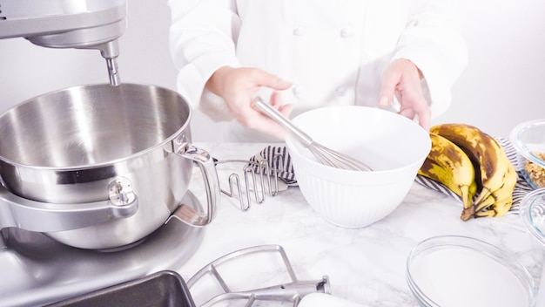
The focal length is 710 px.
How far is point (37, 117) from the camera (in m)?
1.10
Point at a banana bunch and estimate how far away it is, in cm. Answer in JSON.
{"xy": [471, 169], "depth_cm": 113.9}
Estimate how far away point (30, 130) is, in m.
1.09
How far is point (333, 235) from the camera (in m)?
1.10
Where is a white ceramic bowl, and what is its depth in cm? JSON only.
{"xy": [367, 146], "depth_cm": 119.7}
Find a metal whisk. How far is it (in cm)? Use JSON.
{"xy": [310, 144], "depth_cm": 110.3}
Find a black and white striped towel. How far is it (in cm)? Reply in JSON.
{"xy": [289, 174], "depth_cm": 119.6}
